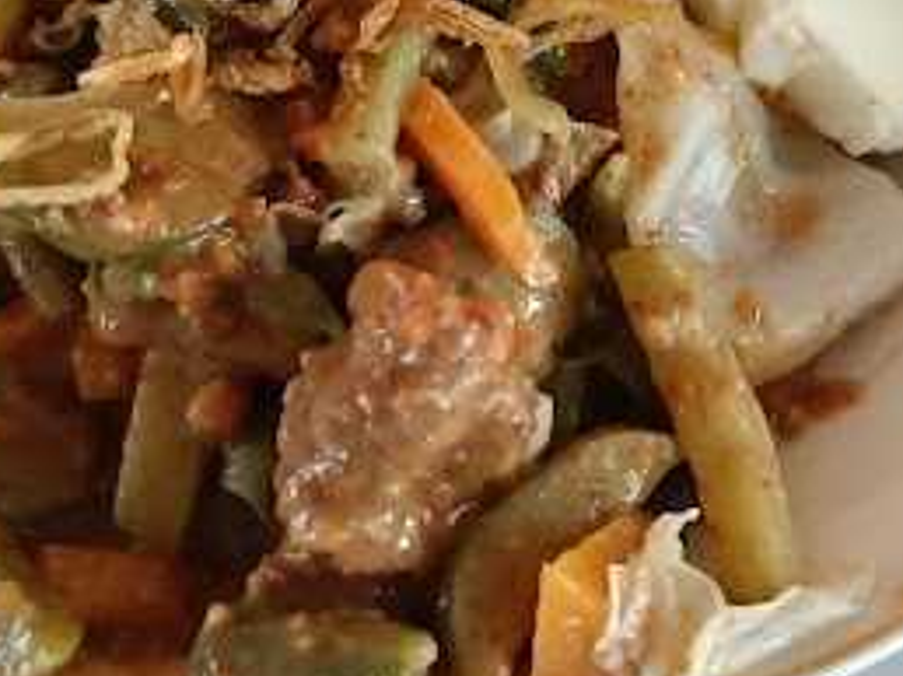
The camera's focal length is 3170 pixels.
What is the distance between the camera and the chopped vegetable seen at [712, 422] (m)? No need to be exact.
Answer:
Looks like 0.35 metres.
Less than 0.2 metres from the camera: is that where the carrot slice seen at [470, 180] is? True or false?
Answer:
false
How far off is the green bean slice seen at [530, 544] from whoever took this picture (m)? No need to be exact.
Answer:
Maybe 0.34 metres.
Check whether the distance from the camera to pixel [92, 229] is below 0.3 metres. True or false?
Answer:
false
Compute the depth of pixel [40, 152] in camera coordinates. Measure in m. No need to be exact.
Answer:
It's roughly 0.36 metres from the lens.
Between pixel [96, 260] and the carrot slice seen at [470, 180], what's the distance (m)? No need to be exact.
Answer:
Straight line: 0.04 metres.
